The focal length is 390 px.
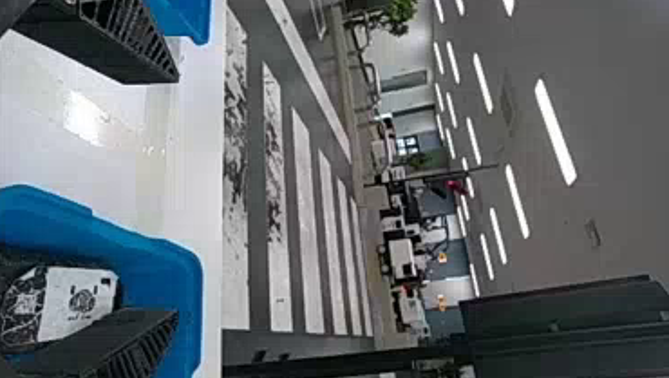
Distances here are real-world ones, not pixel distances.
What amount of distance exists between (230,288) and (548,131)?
408.9 cm

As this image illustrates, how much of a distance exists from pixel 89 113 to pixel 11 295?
9.11 inches

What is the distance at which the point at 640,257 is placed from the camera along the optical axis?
3183 mm

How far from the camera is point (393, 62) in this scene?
931.5 centimetres

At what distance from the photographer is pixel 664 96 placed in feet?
8.498

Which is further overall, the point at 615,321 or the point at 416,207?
the point at 416,207

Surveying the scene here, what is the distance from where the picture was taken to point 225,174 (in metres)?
2.342

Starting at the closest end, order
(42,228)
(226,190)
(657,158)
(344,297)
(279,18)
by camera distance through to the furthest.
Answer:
(42,228)
(226,190)
(657,158)
(279,18)
(344,297)

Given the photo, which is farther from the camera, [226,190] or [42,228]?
[226,190]

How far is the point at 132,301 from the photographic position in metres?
0.420

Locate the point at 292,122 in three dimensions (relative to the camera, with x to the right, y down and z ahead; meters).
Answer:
(-0.433, -0.675, 3.968)

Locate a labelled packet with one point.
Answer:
(78, 304)

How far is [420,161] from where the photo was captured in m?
9.747

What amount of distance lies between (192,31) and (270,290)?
7.659ft

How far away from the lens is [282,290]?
2.889 m

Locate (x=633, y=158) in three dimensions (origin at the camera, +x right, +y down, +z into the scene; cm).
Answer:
(228.6, -23.4, 305.3)

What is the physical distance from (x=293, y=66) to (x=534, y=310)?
146.34 inches

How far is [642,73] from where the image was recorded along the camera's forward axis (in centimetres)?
278.3
